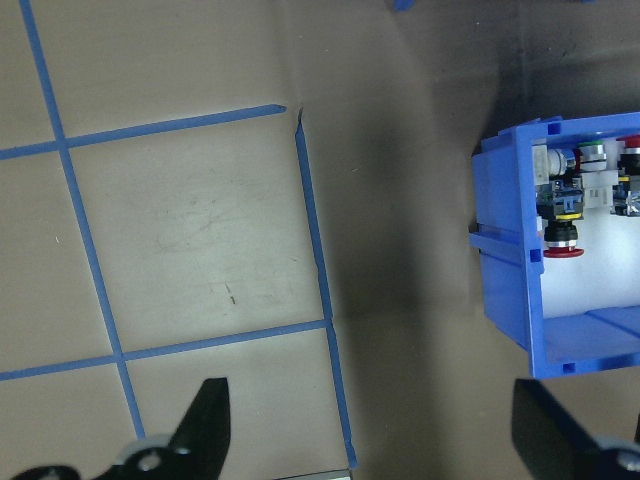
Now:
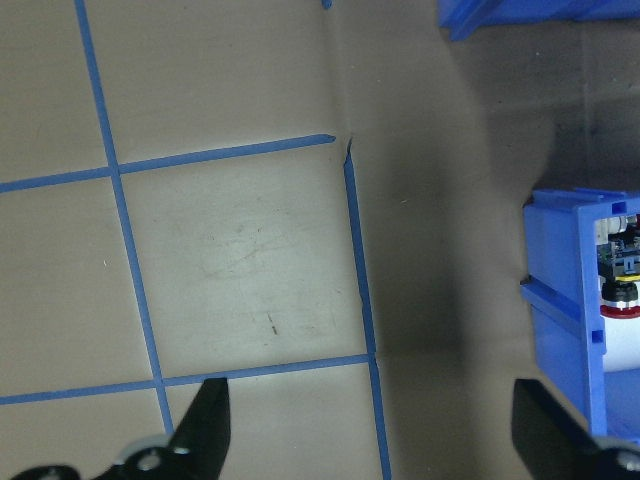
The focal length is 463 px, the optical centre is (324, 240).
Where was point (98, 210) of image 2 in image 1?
[47, 185]
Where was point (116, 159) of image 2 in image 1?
[63, 133]
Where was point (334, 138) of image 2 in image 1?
[285, 108]
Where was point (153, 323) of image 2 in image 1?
[110, 298]
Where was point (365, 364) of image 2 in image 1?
[322, 329]
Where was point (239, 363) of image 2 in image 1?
[199, 334]
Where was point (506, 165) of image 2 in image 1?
[451, 132]
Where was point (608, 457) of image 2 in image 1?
on the gripper
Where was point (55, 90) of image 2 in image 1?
out of view
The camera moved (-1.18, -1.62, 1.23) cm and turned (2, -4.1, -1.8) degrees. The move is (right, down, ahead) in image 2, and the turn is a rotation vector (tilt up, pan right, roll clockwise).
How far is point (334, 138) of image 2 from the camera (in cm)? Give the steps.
In image 1: (285, 108)
Lens distortion: small
Without the rotation = (285, 108) rotated by (-2, 4.1, 1.8) degrees = (322, 125)
Disparity in y = 125 − 138 = -13 px
Pixels from centre = 125 − 240 = -115 px
Depth = (focal length × move down − pixels from centre × move ahead) / disparity = (463 × (-1.62) − (-115) × 1.23) / (-13) = (-750.06 − (-141.45)) / (-13) = -608.61 / (-13) = 46.8 cm
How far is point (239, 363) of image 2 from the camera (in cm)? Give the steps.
In image 1: (199, 334)
Lens distortion: small
Without the rotation = (199, 334) rotated by (-2, 4.1, 1.8) degrees = (230, 346)
Disparity in y = 346 − 363 = -17 px
Pixels from centre = 346 − 240 = 106 px
Depth = (focal length × move down − pixels from centre × move ahead) / disparity = (463 × (-1.62) − 106 × 1.23) / (-17) = (-750.06 − 130.38) / (-17) = -880.44 / (-17) = 51.8 cm
